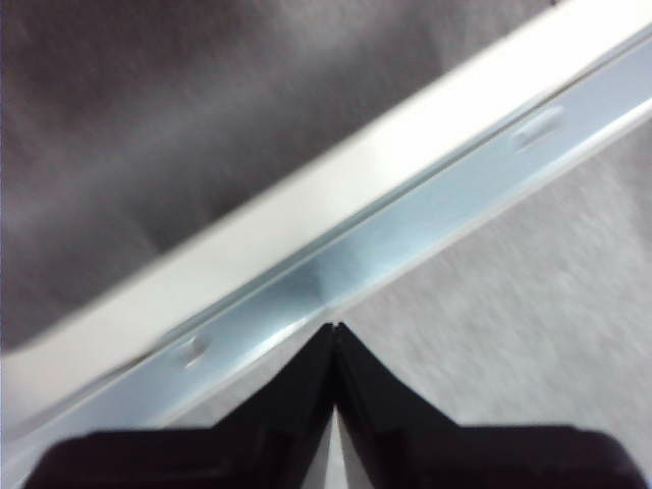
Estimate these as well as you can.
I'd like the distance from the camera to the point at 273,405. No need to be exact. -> 86 mm
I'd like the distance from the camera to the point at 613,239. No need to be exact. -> 229 mm
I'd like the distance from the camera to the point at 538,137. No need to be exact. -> 159 mm
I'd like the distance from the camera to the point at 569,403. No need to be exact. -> 247 mm
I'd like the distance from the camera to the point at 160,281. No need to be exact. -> 147 mm
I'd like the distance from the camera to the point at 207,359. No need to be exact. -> 154 mm
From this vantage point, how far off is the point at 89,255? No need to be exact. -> 188 mm
